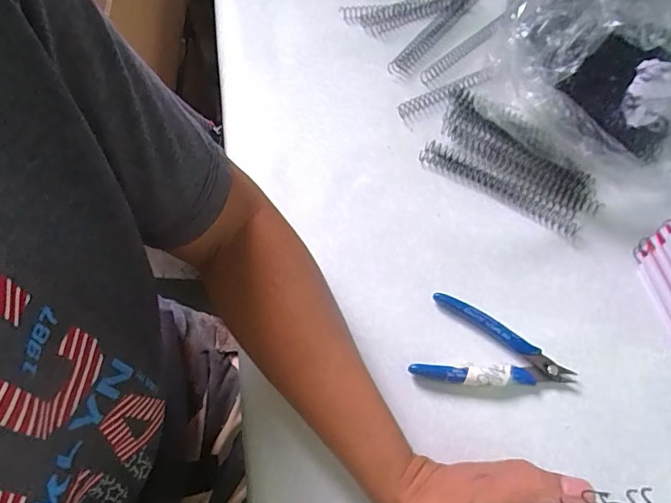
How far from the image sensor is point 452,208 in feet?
1.391

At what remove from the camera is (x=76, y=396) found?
237 mm

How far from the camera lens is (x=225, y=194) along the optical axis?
0.297 meters

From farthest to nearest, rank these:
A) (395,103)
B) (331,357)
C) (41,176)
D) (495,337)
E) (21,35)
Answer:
(395,103) > (495,337) > (331,357) > (41,176) > (21,35)

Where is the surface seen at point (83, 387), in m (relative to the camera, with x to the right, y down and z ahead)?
(-0.129, 0.070, 0.240)

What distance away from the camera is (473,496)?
24.2 centimetres

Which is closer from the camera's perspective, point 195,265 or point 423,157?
point 195,265

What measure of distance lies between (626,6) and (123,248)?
0.453 m

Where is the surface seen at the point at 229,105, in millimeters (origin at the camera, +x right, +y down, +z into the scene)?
(-106, -146, 475)

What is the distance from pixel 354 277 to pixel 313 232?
0.175 ft

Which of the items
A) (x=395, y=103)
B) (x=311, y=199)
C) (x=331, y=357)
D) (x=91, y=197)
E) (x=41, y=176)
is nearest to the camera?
(x=41, y=176)

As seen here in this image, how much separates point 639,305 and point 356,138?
29.5 cm

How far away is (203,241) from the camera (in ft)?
0.967

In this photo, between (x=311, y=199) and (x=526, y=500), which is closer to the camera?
(x=526, y=500)

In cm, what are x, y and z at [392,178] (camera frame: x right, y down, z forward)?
(5.4, -6.9, 44.5)

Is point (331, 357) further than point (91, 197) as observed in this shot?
Yes

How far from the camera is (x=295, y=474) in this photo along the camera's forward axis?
12.48 inches

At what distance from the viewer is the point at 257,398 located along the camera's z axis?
13.47 inches

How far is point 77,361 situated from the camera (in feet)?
0.767

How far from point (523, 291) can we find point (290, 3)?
0.410 m

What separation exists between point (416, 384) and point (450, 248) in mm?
125

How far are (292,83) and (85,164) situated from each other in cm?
31.5

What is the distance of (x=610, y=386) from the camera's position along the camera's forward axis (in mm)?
359
